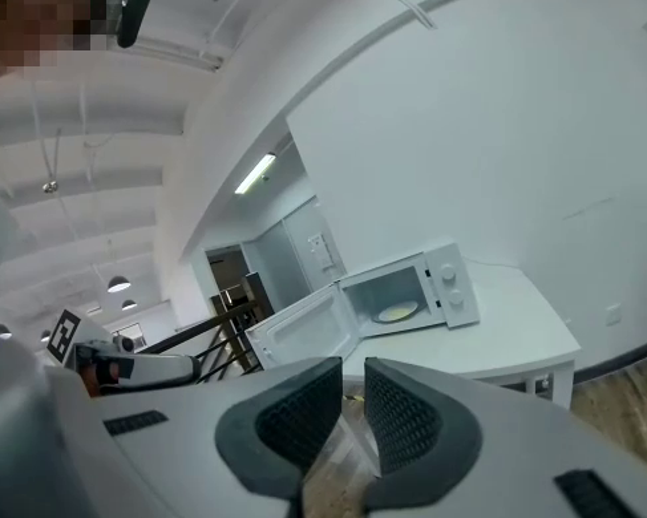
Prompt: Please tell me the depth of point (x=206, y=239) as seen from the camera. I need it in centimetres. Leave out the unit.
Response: 399.0

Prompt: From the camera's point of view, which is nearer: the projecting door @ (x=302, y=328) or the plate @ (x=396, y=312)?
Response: projecting door

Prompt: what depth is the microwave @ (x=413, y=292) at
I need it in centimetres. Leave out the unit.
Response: 73.7

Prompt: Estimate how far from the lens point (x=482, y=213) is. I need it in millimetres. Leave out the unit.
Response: 687

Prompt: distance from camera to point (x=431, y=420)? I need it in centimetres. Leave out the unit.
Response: 5.4

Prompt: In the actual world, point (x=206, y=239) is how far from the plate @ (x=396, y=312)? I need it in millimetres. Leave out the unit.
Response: 4315

